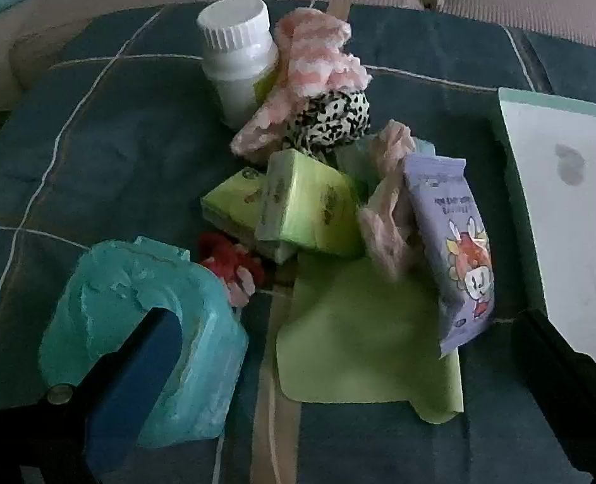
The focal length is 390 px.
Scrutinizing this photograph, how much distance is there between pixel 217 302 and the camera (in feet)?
0.505

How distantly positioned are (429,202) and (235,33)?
164 millimetres

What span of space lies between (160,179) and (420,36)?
0.291 metres

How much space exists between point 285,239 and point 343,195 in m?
0.045

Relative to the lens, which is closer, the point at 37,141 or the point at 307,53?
the point at 307,53

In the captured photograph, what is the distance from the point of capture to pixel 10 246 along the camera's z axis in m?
0.253

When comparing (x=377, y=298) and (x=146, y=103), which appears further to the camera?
(x=146, y=103)

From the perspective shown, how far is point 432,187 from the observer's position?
180 millimetres

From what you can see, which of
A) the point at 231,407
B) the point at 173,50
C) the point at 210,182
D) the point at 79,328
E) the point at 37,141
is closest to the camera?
the point at 79,328

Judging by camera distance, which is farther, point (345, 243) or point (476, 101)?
point (476, 101)

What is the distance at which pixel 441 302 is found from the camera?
0.173m

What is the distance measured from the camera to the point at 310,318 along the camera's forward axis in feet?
0.683

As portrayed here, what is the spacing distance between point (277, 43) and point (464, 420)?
0.290 metres

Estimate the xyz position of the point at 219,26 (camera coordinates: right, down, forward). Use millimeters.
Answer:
(-55, -137, 221)

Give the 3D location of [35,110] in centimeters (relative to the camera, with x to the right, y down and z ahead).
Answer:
(-28.8, -12.9, 33.1)

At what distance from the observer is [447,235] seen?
0.174 metres

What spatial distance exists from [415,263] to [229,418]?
12.9cm

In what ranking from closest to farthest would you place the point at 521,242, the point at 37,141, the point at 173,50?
the point at 521,242 < the point at 37,141 < the point at 173,50

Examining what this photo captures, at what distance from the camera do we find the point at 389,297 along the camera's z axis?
0.202 meters

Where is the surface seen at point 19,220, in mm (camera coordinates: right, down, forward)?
(-234, -10, 264)

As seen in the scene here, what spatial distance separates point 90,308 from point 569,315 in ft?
0.872

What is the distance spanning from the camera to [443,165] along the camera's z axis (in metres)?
0.190

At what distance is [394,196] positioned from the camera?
0.585 ft
